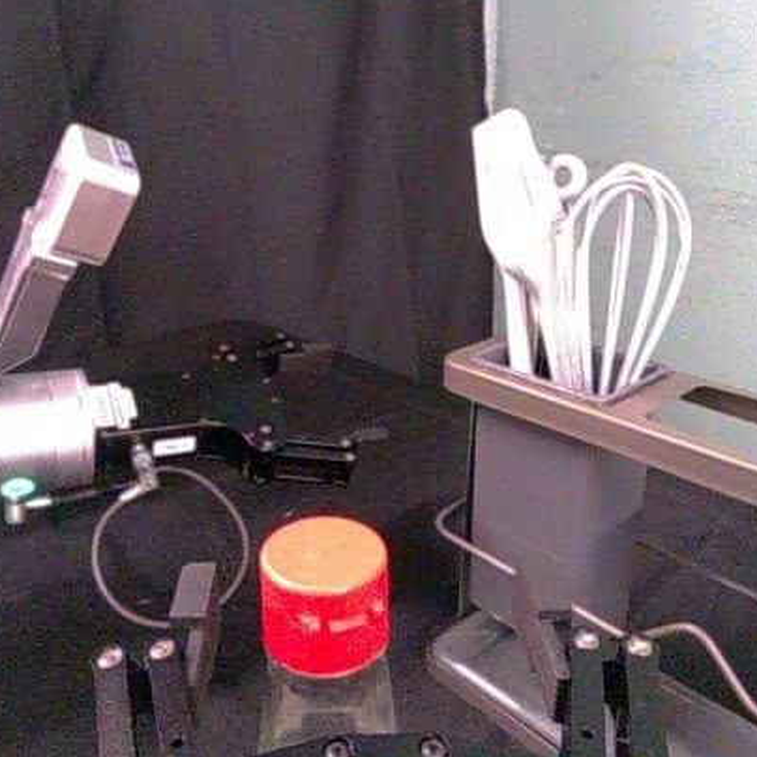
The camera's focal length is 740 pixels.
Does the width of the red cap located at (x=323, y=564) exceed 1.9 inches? No.
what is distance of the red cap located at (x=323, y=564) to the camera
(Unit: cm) It's roughly 16.3 centimetres from the lens.
